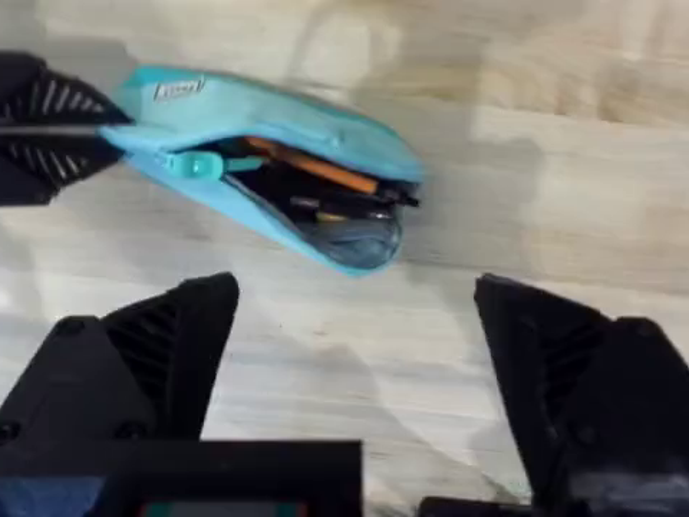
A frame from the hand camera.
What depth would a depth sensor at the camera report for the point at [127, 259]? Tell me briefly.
45.3 cm or so.
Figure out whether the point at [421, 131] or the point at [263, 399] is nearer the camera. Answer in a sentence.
The closer one is the point at [421, 131].
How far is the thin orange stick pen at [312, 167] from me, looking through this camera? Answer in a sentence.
Its depth is about 37.3 cm.
